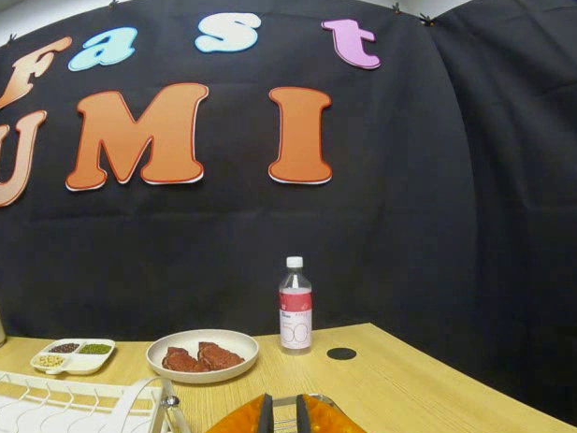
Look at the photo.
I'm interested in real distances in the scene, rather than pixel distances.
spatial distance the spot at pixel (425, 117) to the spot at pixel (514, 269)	23.1 inches
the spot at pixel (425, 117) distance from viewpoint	33.7 inches
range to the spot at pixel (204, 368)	15.5 inches
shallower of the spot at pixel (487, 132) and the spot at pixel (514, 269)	the spot at pixel (514, 269)
